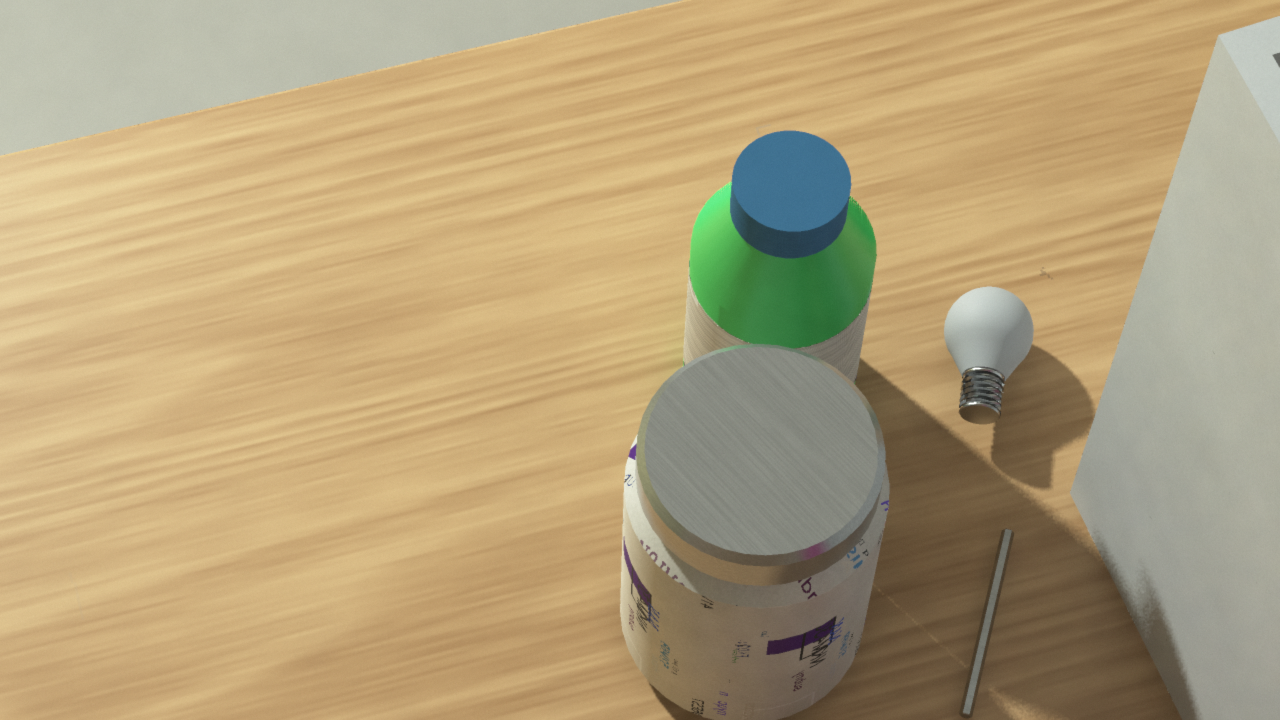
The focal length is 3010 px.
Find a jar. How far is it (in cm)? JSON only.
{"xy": [751, 532], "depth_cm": 71.5}
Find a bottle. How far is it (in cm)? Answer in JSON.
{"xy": [782, 256], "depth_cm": 75.9}
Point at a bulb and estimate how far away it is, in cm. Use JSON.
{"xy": [986, 347], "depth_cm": 83.2}
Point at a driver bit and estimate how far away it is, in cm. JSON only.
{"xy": [986, 624], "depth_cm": 81.1}
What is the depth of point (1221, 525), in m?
0.729
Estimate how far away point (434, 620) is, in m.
0.812
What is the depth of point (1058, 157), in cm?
88.7
